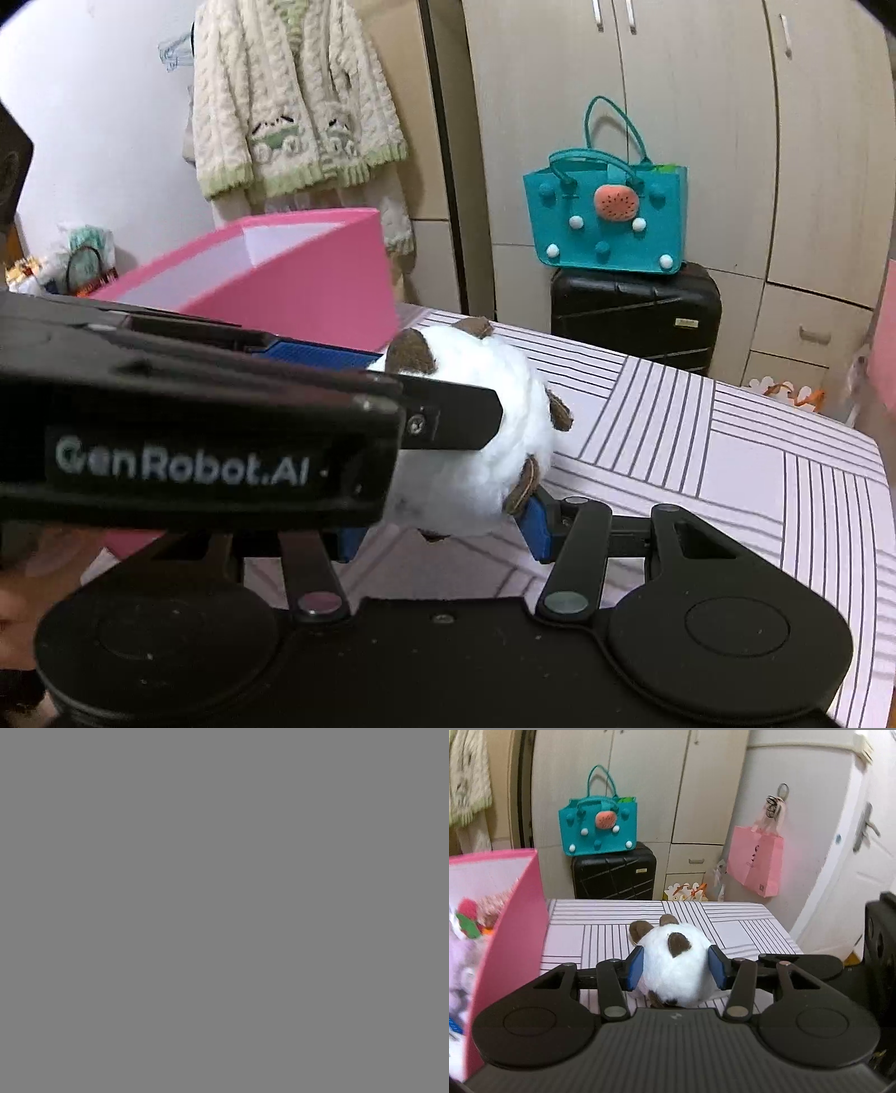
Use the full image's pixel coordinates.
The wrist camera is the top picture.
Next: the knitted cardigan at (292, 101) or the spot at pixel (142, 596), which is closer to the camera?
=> Between the knitted cardigan at (292, 101) and the spot at pixel (142, 596), the one closer to the camera is the spot at pixel (142, 596).
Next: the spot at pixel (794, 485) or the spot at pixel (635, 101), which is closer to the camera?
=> Between the spot at pixel (794, 485) and the spot at pixel (635, 101), the one closer to the camera is the spot at pixel (794, 485).
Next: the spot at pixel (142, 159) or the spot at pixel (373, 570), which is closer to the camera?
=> Between the spot at pixel (142, 159) and the spot at pixel (373, 570), the one closer to the camera is the spot at pixel (373, 570).
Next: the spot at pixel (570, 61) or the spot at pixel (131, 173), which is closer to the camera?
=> Between the spot at pixel (570, 61) and the spot at pixel (131, 173), the one closer to the camera is the spot at pixel (570, 61).
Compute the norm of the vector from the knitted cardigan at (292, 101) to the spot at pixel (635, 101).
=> The estimated distance from the spot at pixel (635, 101) to the knitted cardigan at (292, 101) is 77 cm.
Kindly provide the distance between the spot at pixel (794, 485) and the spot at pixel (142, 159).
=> The distance separating the spot at pixel (794, 485) and the spot at pixel (142, 159) is roughly 167 cm.
